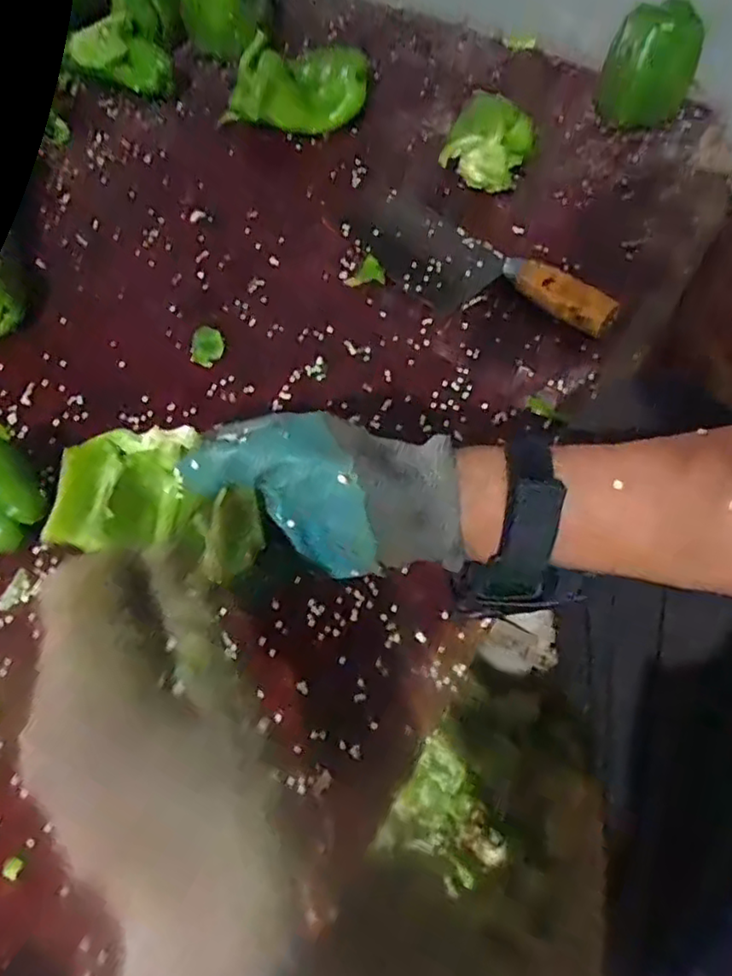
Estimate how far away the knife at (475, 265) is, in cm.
54.4
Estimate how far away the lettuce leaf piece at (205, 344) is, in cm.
52.6
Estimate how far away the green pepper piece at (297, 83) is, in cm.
63.6
